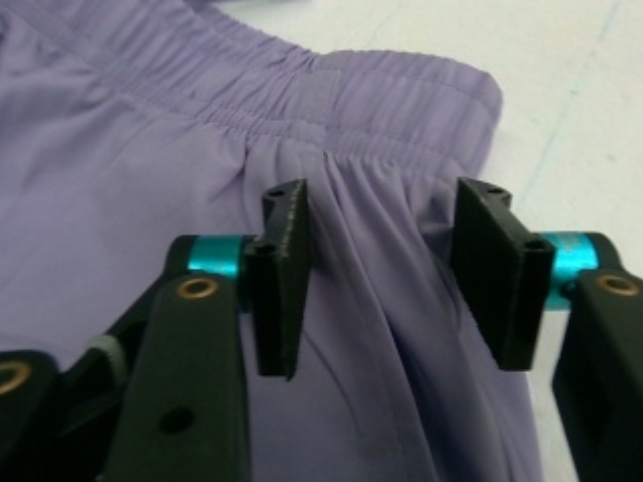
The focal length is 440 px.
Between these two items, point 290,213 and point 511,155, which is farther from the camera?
point 511,155

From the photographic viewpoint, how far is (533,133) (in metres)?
0.137

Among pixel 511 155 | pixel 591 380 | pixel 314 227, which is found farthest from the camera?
pixel 511 155

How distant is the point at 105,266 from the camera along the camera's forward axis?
0.110 meters

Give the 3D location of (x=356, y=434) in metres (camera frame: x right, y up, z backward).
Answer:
(0.008, -0.041, -0.093)

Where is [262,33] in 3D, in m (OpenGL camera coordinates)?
(-0.021, 0.074, -0.156)

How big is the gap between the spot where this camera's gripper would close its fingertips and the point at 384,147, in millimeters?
33

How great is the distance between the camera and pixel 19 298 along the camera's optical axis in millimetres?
107

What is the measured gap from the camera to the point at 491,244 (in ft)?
0.277

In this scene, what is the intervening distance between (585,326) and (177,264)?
0.235 feet

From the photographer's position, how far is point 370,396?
0.310 ft

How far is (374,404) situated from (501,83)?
0.116m

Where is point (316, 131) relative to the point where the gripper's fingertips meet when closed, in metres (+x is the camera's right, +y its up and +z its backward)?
(-0.017, 0.038, -0.014)

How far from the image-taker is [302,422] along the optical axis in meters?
0.094

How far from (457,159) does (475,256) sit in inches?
1.43

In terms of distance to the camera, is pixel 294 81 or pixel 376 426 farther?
pixel 294 81

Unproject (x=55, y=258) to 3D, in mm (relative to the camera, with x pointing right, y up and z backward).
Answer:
(-65, -4, -111)

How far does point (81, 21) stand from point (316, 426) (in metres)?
0.146

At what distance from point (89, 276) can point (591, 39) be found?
18.3 centimetres

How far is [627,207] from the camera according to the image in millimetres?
123

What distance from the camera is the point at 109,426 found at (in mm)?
58

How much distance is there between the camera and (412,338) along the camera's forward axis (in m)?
0.097

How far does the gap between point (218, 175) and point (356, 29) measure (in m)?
0.084

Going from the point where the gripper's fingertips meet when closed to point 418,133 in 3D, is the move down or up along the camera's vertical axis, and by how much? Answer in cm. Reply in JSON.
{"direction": "up", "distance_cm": 3.6}

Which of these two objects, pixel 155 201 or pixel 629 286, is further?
pixel 155 201

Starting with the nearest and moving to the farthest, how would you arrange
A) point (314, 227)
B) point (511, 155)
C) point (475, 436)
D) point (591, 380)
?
1. point (591, 380)
2. point (475, 436)
3. point (314, 227)
4. point (511, 155)

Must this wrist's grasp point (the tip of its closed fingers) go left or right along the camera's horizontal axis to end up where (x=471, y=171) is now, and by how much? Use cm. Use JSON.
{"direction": "right", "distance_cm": 2.6}
